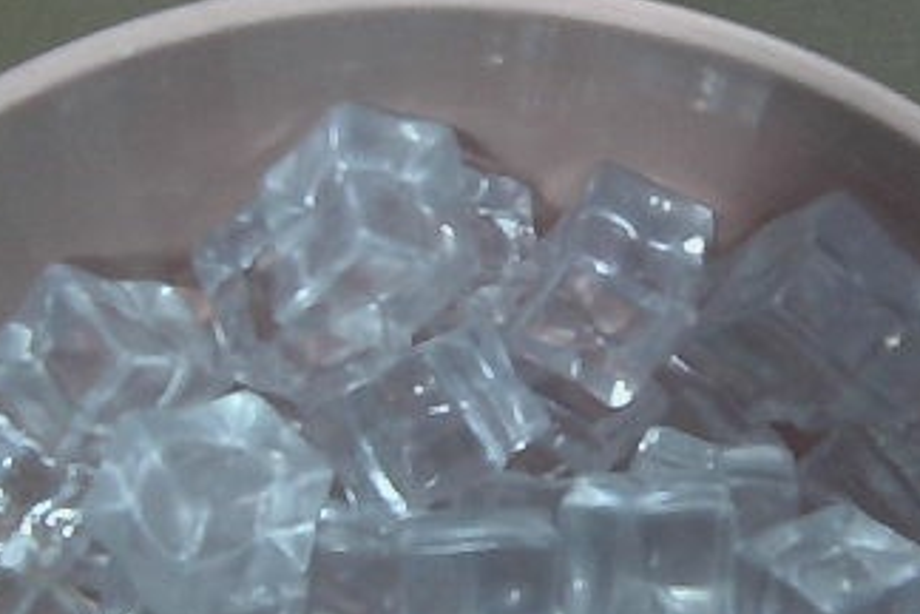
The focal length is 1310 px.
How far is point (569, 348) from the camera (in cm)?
18.6
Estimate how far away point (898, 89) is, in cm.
23.1
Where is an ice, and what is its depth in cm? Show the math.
Position in the image: (648, 544)
Edges: (569, 578), (731, 578)
Apparent size = 731 - 569 = 162 px
Real size ≈ 2.1 cm
Distance from the camera = focal length * real size / apparent size = 1310 * 2.1 / 162 = 17.0 cm
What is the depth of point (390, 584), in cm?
18.2
